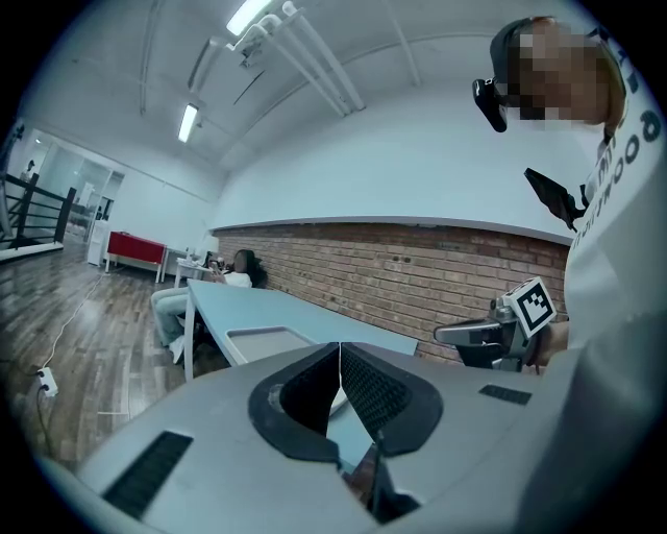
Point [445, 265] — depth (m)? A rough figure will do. Approx. 0.81 m
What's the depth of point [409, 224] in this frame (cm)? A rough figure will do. Approx. 96 cm
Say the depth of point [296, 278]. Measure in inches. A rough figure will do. Approx. 55 in
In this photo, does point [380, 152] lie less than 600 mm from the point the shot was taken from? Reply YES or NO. NO
